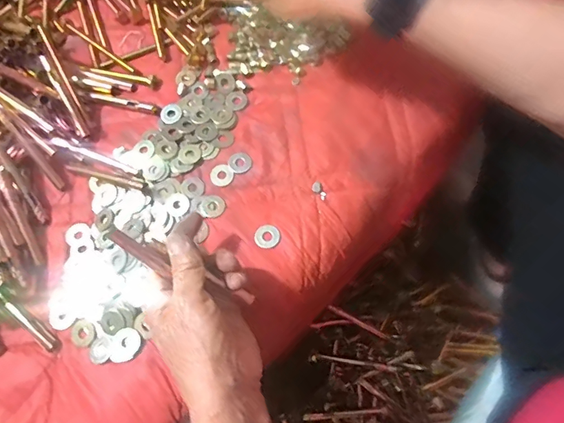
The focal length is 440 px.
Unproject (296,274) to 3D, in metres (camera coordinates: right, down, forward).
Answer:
(0.012, 0.053, 0.378)

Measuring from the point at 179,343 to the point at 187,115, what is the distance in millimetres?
245

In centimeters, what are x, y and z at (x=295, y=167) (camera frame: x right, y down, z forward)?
(1.2, -4.1, 41.1)

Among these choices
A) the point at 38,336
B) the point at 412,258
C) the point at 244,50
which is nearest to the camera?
the point at 38,336

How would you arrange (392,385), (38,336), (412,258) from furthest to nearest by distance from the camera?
(412,258) > (392,385) > (38,336)

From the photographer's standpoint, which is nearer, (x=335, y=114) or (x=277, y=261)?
(x=277, y=261)

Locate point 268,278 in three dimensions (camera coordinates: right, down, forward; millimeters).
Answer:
(-11, 57, 373)

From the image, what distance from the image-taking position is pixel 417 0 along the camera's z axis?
0.299 m

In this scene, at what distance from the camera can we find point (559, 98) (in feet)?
0.921

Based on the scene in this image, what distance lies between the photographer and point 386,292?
0.628 m

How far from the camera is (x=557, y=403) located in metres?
0.322

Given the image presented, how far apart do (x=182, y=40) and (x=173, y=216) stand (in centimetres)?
19.6

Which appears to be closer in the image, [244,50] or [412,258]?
[244,50]

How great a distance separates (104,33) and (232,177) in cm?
23.4

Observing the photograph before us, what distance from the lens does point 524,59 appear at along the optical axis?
28.2cm

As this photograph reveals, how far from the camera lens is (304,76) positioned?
45.5 cm

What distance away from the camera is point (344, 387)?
22.84 inches

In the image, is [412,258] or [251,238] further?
[412,258]

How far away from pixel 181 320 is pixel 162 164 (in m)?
0.188

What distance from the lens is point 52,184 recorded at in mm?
420

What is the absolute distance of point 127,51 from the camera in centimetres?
48.6

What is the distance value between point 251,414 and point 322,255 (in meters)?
0.150

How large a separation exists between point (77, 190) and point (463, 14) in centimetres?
35.6
